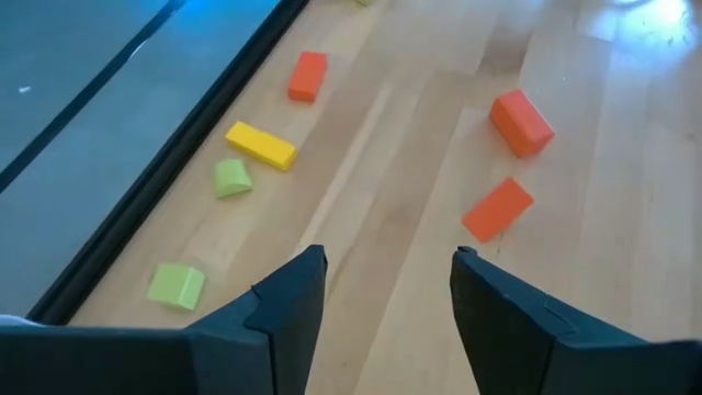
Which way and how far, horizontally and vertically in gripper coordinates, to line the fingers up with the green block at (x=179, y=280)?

15.0 centimeters to the left and 10.0 centimeters down

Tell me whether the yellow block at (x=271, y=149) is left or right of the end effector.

left

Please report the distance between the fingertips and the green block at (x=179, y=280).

around 23.2 centimeters

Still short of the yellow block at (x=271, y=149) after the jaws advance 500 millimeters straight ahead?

no

